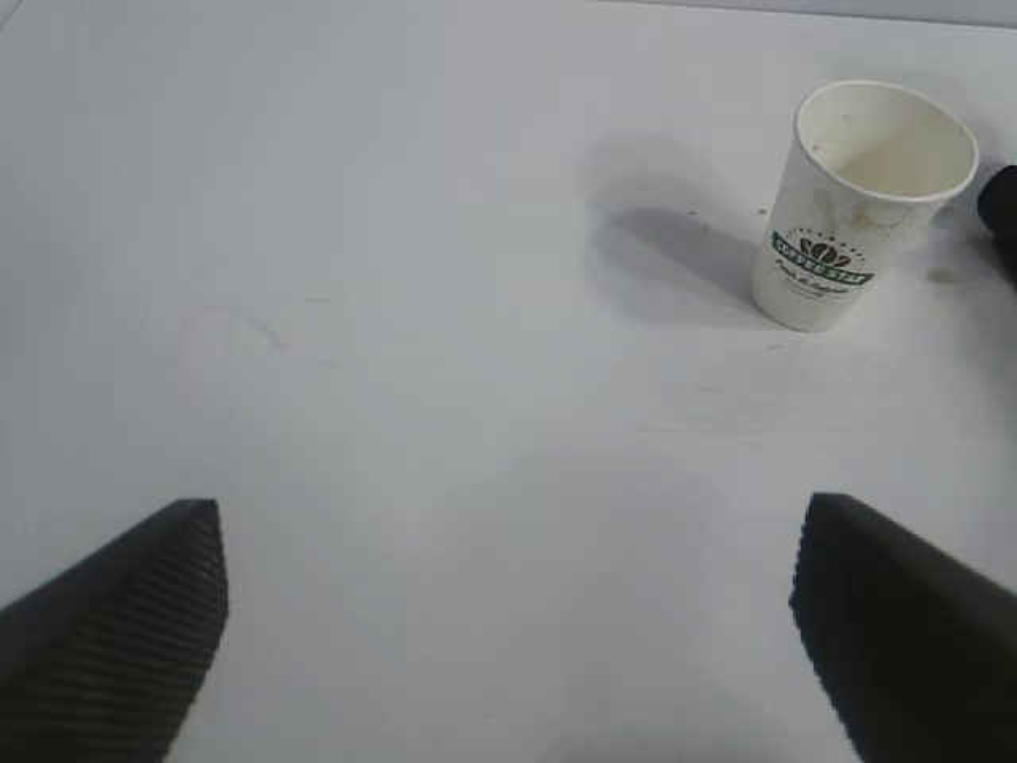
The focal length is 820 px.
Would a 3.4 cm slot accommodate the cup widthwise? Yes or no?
no
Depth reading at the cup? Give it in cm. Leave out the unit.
45.0
